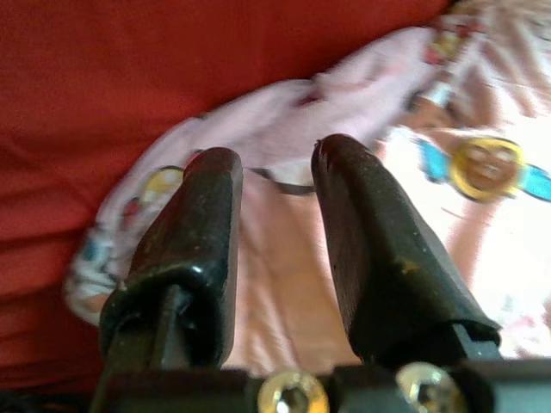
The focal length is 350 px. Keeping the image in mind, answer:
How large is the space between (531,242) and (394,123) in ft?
0.603

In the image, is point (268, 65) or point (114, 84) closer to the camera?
point (114, 84)

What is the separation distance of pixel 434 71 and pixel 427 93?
0.052m

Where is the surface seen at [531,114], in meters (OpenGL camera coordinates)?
(0.303, 0.105, -0.399)

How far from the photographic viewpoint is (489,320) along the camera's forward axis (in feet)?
0.229

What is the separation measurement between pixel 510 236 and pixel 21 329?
551 mm

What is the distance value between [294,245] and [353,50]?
0.321m

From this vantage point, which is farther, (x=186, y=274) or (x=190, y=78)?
(x=190, y=78)

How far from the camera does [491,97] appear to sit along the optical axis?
420 millimetres

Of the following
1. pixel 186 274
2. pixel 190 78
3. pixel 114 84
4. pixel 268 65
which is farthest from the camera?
pixel 268 65

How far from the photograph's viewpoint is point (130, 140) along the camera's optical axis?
1.199ft

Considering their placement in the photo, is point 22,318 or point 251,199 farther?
point 22,318

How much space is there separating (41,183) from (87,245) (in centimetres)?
8.4

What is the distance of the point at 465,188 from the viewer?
0.322 meters

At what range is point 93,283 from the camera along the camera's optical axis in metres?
0.382

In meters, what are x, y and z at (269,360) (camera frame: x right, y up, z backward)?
(-0.002, -0.133, -0.292)

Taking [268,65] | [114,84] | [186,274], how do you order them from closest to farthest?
1. [186,274]
2. [114,84]
3. [268,65]

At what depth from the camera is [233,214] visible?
70 mm

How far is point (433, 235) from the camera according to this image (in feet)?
0.221

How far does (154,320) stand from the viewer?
7.0 centimetres

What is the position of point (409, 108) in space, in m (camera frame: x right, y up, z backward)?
(0.170, 0.118, -0.426)

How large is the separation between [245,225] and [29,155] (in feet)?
0.627

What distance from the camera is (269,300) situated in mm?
305
